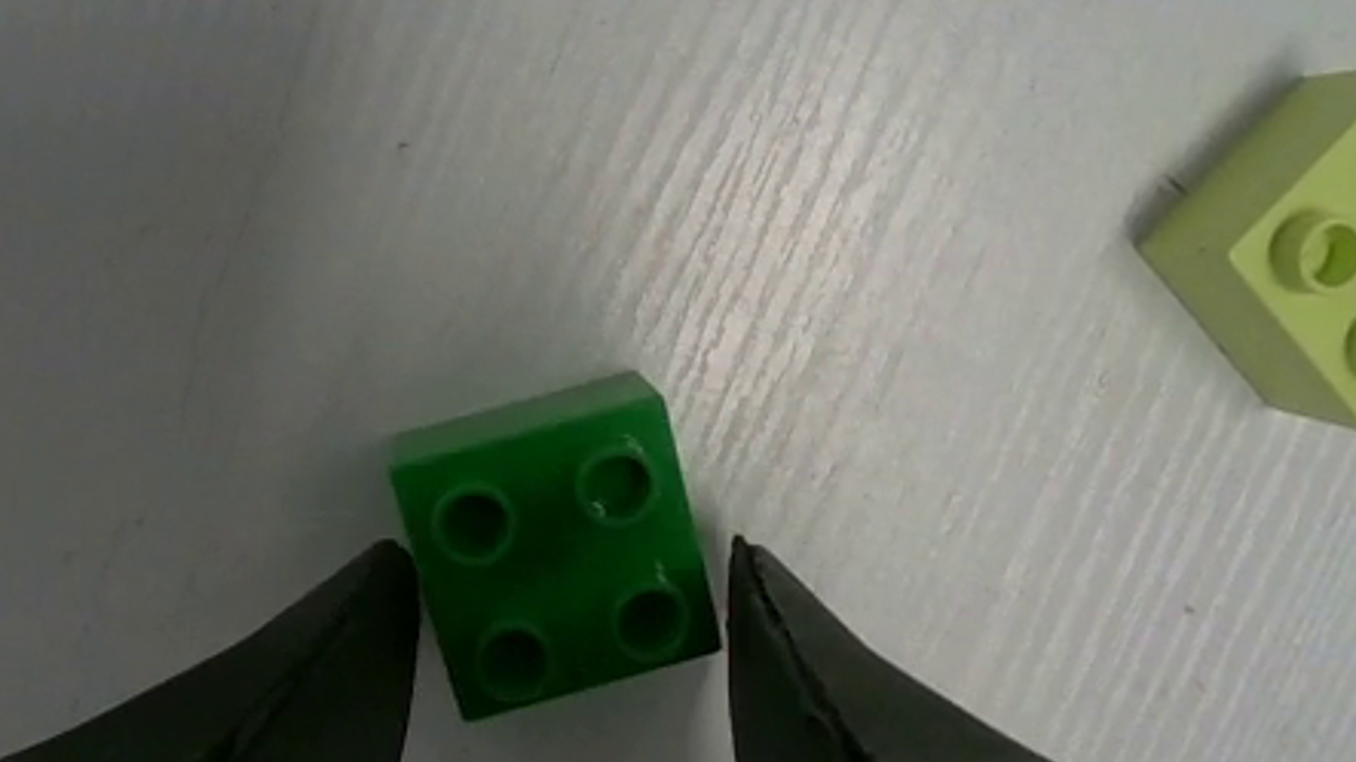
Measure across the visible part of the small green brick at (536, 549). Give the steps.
Actual span: about 3.1 cm
Endpoints: (424, 580), (690, 508)
Span in the image = sqrt((690 - 424)^2 + (580 - 508)^2) = 276 px
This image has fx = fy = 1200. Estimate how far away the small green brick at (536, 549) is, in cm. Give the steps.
Depth = focal length * actual span / span in the image = 1200 * 3.1 / 276 = 13.5 cm
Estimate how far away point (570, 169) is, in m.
0.15
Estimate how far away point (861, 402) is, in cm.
15.6
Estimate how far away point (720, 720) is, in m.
0.16
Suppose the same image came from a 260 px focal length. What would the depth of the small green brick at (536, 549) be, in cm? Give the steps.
Depth = focal length * actual span / span in the image = 260 * 3.1 / 276 = 2.9 cm
